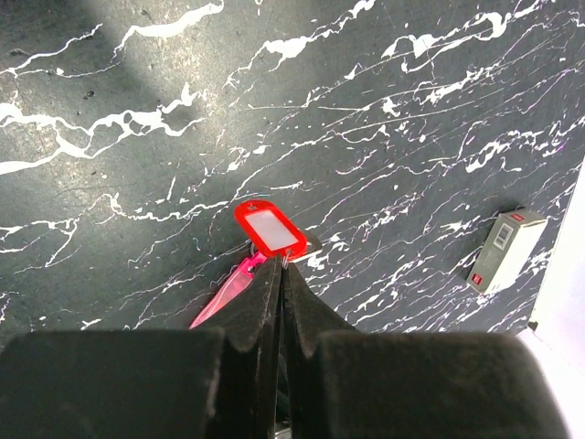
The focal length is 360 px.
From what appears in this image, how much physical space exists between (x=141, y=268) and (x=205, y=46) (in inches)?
6.29

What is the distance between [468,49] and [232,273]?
0.866 feet

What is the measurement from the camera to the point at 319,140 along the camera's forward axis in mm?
269

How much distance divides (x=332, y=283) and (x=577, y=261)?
488 millimetres

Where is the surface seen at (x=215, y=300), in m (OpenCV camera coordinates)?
(-0.061, 0.068, 0.312)

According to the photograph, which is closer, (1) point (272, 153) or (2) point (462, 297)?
(1) point (272, 153)

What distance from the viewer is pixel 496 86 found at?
0.32 m

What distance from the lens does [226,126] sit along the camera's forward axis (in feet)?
0.76

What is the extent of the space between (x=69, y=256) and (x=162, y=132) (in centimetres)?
10.4

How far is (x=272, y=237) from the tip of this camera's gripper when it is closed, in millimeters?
19

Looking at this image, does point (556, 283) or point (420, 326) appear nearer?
point (420, 326)

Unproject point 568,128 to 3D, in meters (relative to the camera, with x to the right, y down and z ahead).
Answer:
(0.324, -0.107, 0.407)

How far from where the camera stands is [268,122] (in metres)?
0.24

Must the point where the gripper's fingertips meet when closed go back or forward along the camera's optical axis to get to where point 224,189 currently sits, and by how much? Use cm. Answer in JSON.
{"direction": "forward", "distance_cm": 10.9}

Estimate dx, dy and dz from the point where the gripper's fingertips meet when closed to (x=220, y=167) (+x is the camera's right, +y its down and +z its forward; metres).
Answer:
(-0.043, -0.056, 0.098)

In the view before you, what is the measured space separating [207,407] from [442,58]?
1.023ft

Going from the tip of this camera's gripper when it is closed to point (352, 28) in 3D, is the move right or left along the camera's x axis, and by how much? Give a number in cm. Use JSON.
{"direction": "right", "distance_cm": 4.5}

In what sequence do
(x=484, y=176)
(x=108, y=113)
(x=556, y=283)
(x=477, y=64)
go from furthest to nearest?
(x=556, y=283) > (x=484, y=176) > (x=477, y=64) > (x=108, y=113)

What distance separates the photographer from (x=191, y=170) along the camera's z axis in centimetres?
23.9

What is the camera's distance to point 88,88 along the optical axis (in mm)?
189

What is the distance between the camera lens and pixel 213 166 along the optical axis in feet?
0.80

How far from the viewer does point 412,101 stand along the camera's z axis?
0.29 metres

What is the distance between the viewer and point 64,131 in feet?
0.64

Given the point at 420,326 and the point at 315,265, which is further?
the point at 420,326

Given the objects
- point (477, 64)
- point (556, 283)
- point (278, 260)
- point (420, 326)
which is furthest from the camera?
point (556, 283)

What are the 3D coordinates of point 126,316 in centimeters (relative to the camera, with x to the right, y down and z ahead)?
(-12.6, 7.5, 28.2)

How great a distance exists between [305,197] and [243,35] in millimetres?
131
